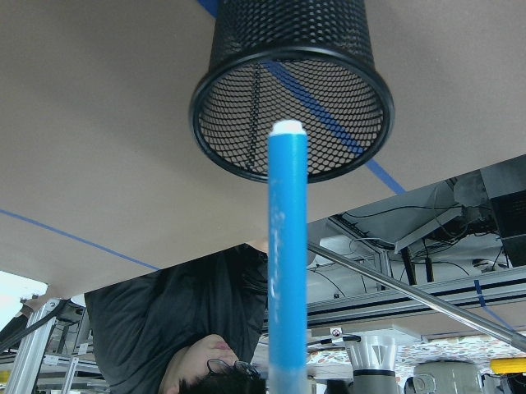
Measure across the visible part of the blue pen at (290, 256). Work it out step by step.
Actual span ≈ 1.3 cm
Edges: (268, 256), (306, 256)
Span in pixels = 306 - 268 = 38 px
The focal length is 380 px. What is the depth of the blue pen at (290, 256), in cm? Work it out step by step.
Depth = focal length · actual span / span in pixels = 380 · 1.3 / 38 = 13.0 cm
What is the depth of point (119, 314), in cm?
81.8
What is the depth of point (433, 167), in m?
0.350
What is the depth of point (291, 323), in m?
0.125
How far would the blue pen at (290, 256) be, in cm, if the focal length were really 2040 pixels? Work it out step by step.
Depth = focal length · actual span / span in pixels = 2040 · 1.3 / 38 = 69.8 cm
